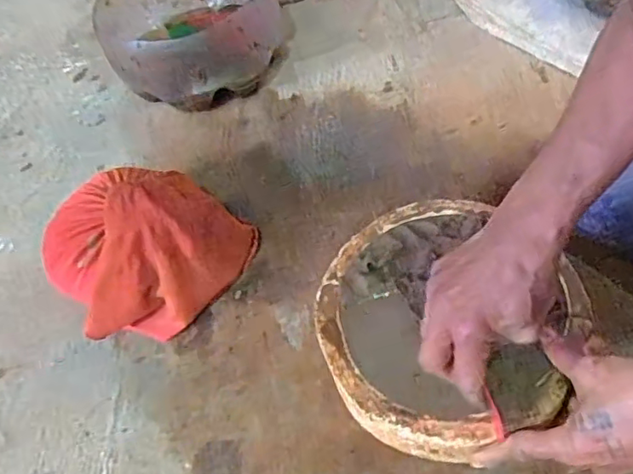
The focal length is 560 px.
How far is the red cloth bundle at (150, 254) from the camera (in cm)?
58.6
